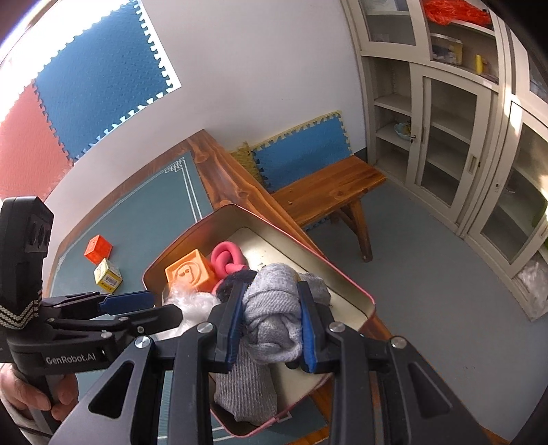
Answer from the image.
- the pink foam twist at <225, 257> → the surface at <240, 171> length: 25.1 cm
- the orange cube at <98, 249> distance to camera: 39.4 cm
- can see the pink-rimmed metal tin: true
